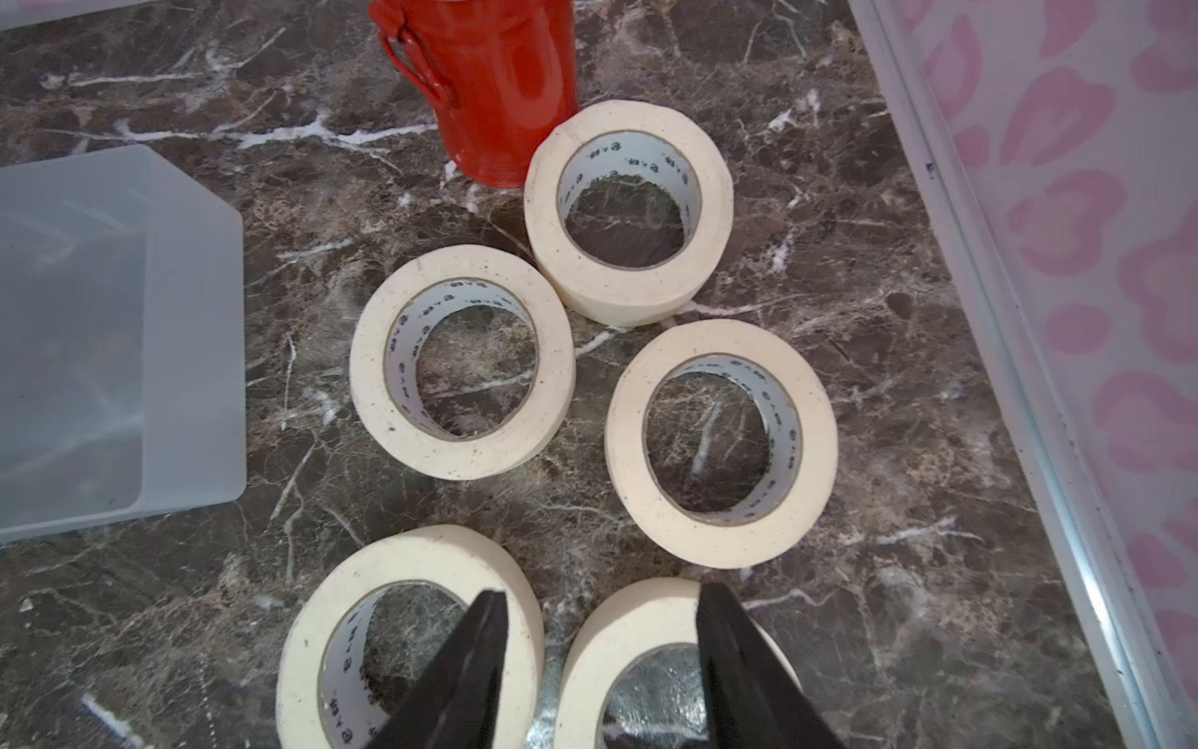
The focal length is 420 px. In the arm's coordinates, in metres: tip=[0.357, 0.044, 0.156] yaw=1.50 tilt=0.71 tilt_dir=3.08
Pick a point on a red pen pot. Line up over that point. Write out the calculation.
Red pen pot: at (499, 85)
Going straight down, the gripper lands at: (598, 539)
Offset right in the picture ≈ -0.048 m
Offset up in the picture ≈ 0.198 m
Picture right, in the arm's axes = (cos(yaw), sin(yaw)) = (cos(1.50), sin(1.50)) = (0.071, 0.997)
Picture up, in the arm's axes = (-sin(yaw), cos(yaw)) = (-0.997, 0.071)
Move = offset right · picture right + offset up · picture up = -0.048 · (0.071, 0.997) + 0.198 · (-0.997, 0.071) = (-0.201, -0.034) m
Target = tip + move = (0.357, 0.044) + (-0.201, -0.034) = (0.156, 0.010) m
Length of the move = √((-0.201)² + (-0.034)²) = 0.204 m
Already lined up (within 0.02 m)? 0.204 ≥ 0.02, so no
